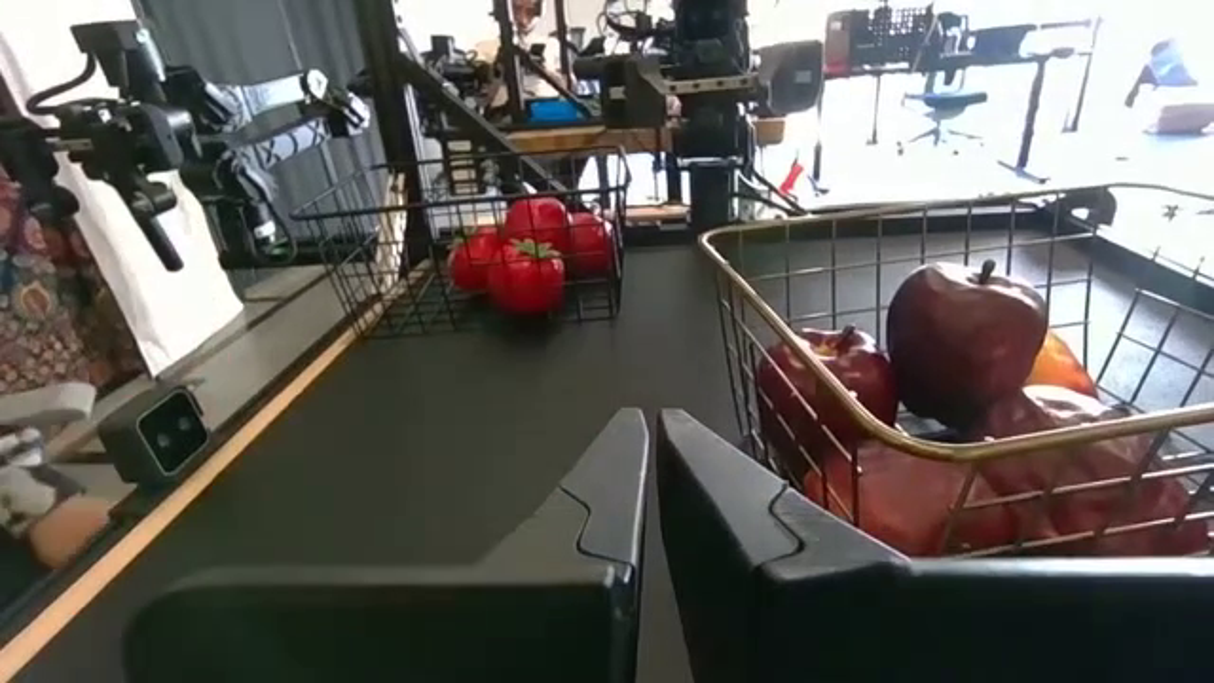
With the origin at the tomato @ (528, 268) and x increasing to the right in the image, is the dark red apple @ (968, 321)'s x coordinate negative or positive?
Positive.
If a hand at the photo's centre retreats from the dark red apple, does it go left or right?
Left.
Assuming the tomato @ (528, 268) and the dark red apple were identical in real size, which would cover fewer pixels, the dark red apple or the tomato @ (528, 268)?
The tomato.
